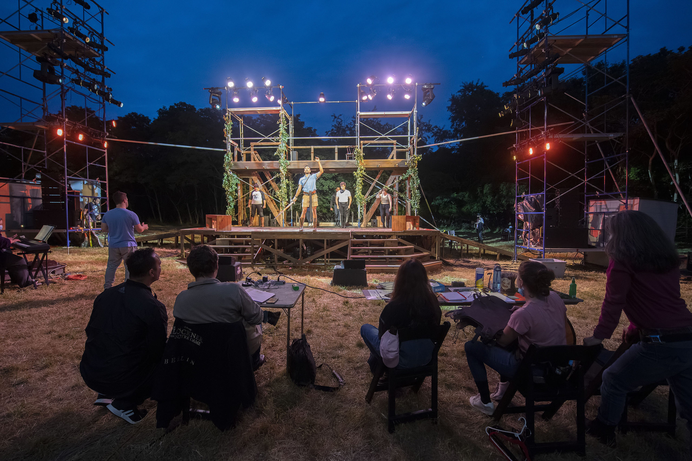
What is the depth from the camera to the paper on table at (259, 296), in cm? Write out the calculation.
Edges: (244, 287), (274, 294)
True span across the line of sight ≈ 32.5 cm
Span in the image = √((274 - 244)² + (294 - 287)²) = 31 px
Focal length ≈ 320 px
Distance from the camera = focal length × true span / span in the image = 320 × 32.5 / 31 = 335.5 cm
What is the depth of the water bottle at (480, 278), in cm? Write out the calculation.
Edges: (479, 267), (479, 289)
True span across the line of sight ≈ 28.0 cm
Span in the image = 289 - 267 = 22 px
Distance from the camera = focal length × true span / span in the image = 320 × 28.0 / 22 = 407.3 cm
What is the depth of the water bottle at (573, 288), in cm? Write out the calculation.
Edges: (572, 277), (572, 298)
True span across the line of sight ≈ 24.1 cm
Span in the image = 298 - 277 = 21 px
Distance from the camera = focal length × true span / span in the image = 320 × 24.1 / 21 = 367.2 cm
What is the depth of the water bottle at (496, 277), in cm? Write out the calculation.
Edges: (497, 263), (496, 291)
True span across the line of sight ≈ 33.1 cm
Span in the image = √((497 - 496)² + (291 - 263)²) = 28 px
Distance from the camera = focal length × true span / span in the image = 320 × 33.1 / 28 = 378.3 cm
